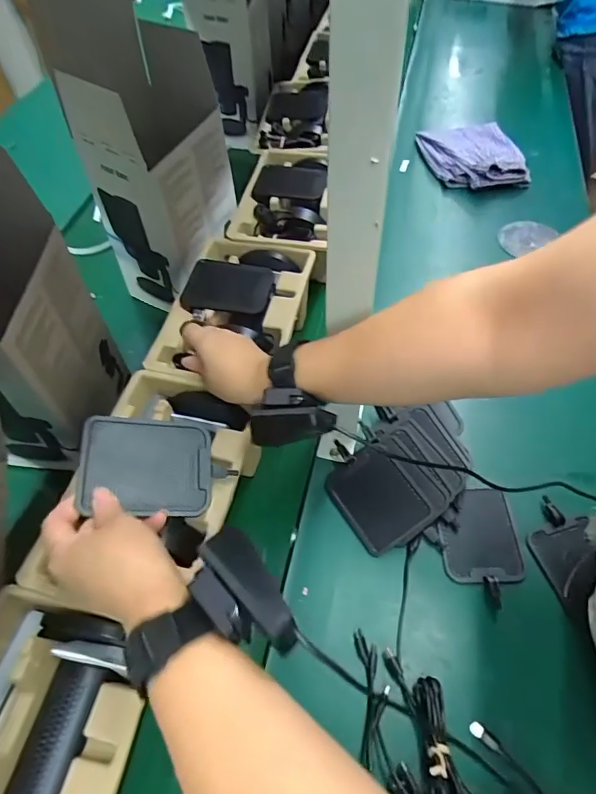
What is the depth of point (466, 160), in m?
0.84
